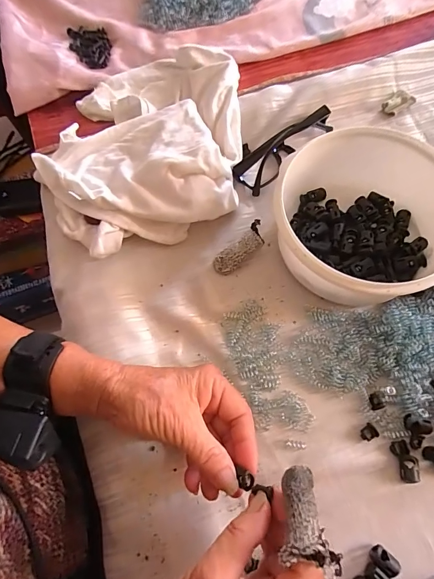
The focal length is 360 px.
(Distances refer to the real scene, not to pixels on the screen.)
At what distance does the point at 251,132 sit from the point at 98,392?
326 mm

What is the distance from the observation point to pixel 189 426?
0.817ft

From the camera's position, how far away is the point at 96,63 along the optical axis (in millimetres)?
500

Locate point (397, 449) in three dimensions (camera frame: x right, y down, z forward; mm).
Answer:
(149, 132, 295)

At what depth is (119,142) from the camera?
41.2 cm

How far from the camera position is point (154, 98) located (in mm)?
463

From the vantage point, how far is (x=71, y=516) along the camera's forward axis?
0.316m

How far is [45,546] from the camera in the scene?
0.934ft

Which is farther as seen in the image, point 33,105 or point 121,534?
point 33,105

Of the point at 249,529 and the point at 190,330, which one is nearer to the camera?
the point at 249,529

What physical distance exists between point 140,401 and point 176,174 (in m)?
0.214

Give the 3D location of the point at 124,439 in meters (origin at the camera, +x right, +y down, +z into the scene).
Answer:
(-0.079, 0.127, 0.302)

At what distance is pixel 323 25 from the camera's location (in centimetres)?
48.3

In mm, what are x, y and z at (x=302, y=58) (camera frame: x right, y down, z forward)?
(112, -304, 470)

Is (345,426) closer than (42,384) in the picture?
No

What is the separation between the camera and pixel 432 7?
49.6cm

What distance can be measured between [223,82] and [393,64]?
21.3cm

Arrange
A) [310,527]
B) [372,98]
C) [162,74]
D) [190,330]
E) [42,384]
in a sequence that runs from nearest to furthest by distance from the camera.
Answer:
[310,527] → [42,384] → [190,330] → [372,98] → [162,74]

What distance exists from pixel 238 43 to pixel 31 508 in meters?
0.580

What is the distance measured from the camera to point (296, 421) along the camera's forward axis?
12.12 inches

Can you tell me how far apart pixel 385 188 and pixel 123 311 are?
292mm

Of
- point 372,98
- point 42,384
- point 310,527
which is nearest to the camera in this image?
point 310,527

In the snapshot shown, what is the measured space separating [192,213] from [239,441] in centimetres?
20.9
